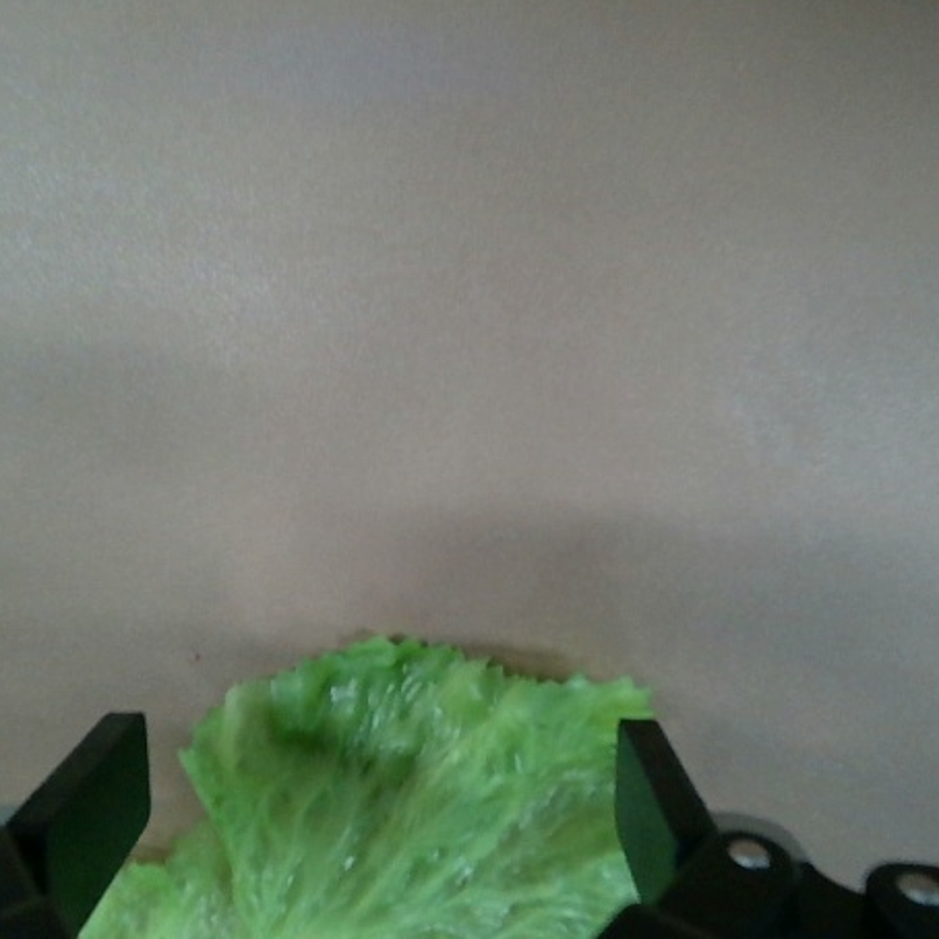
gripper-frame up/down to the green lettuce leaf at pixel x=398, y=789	1.9 cm down
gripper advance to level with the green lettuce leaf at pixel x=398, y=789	1.3 cm
